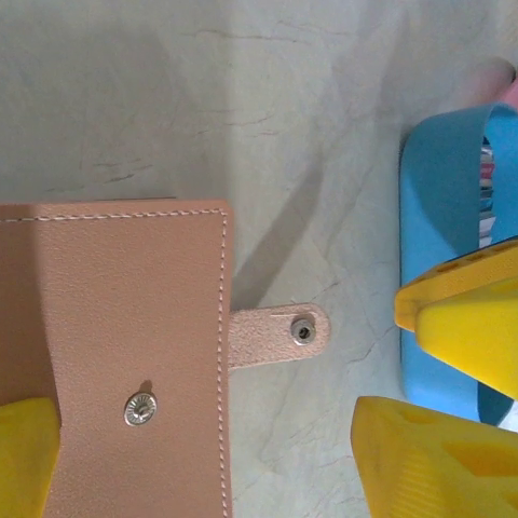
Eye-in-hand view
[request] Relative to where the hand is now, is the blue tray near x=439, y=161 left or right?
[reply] right
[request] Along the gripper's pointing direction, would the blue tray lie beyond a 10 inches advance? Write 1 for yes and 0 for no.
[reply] 0
